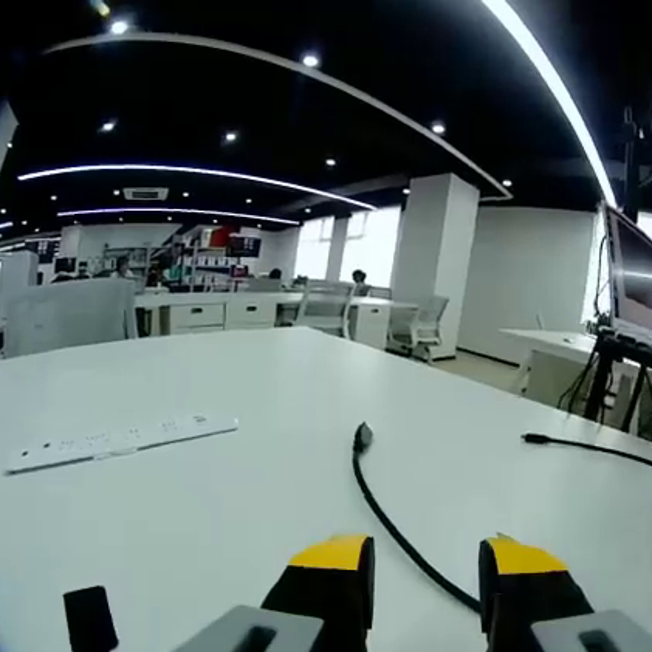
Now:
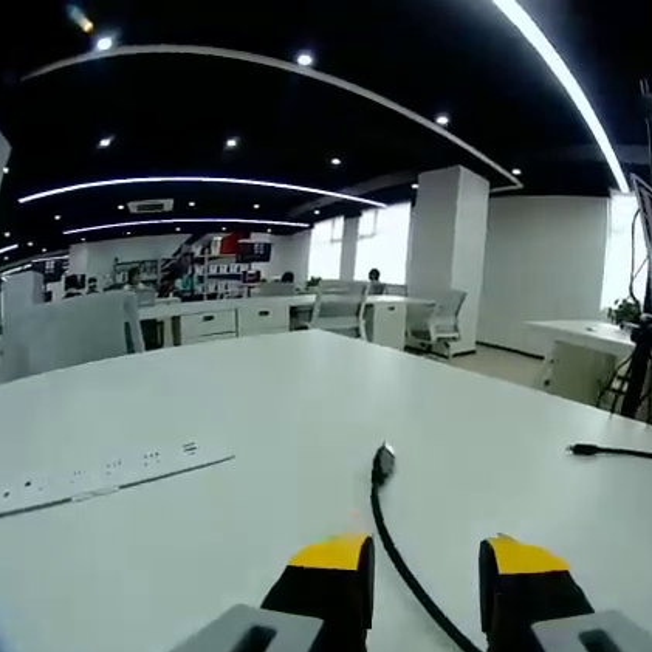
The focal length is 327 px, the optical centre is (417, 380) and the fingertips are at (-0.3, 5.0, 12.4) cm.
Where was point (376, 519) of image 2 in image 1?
[360, 483]
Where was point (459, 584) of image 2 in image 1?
[442, 551]
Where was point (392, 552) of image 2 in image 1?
[379, 513]
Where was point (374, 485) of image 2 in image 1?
[355, 453]
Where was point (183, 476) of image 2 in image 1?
[191, 442]
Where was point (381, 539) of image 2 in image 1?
[368, 503]
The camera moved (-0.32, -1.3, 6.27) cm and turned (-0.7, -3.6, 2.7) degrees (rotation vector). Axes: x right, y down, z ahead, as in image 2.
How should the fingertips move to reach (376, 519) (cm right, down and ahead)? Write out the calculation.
Same point in image 1: (360, 483)
Lens distortion: too large to triangulate
Depth by eye ~ 19.2 cm
Right of the camera ~ -2.6 cm
Down from the camera ~ 8.8 cm
Offset = (right, down, depth) - fingertips = (-2.6, 8.8, 19.2) - (-0.3, 5.0, 12.4) = (-2.3, 3.8, 6.8) cm
Between the fingers? no
